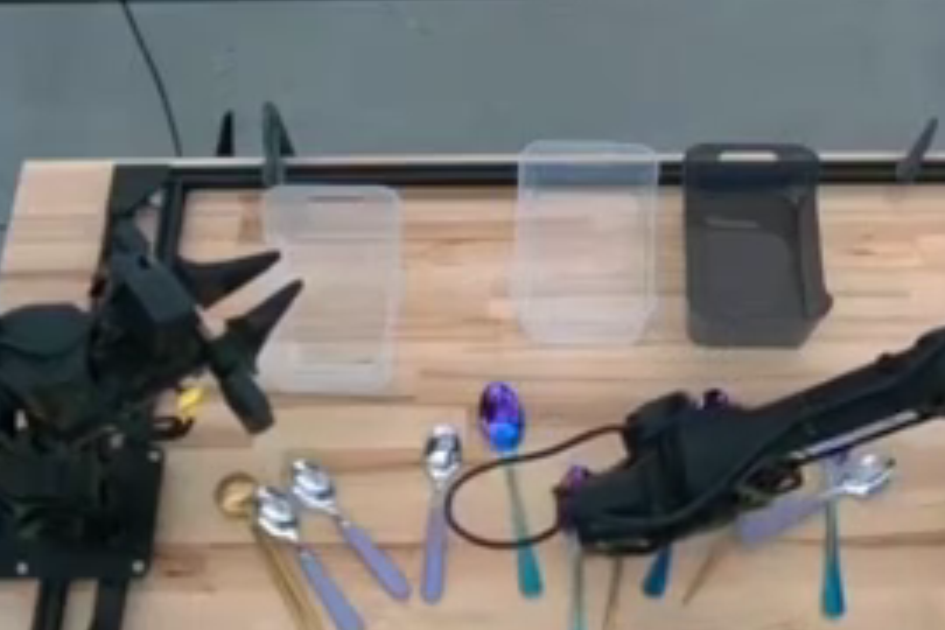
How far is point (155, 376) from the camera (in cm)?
79.9
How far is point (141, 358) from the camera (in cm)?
78.6
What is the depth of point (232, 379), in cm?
79.3
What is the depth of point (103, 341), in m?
0.789
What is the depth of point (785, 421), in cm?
75.1
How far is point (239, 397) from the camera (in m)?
0.791
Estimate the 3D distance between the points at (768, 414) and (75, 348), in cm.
45.7
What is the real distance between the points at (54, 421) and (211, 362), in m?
0.113
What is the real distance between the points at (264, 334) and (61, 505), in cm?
22.8
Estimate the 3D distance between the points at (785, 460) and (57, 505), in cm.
57.8
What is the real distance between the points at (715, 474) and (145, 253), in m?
0.443
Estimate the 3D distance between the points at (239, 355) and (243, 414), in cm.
4.7
